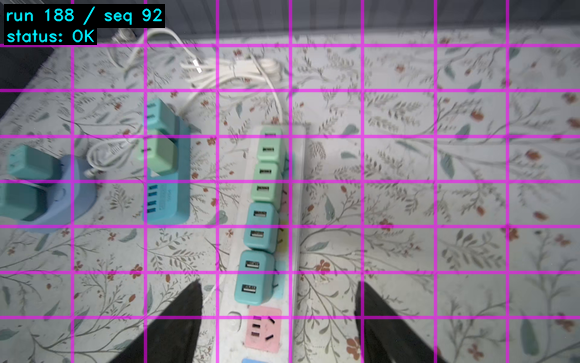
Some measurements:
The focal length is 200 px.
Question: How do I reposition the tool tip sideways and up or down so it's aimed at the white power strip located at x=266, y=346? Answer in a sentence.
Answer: The in-plane displacement between the gripper axis and the white power strip located at x=266, y=346 amounts to 1.0cm to the left and 13.5cm down.

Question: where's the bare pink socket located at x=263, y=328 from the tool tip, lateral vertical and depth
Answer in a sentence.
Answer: The gripper-frame move from the fingertips to the bare pink socket located at x=263, y=328 is 1.4cm to the left, 12.8cm down and 5.5cm forward.

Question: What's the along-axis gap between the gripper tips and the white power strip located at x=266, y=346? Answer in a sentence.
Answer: The along-axis distance from the fingertips to the white power strip located at x=266, y=346 works out to 4.4cm.

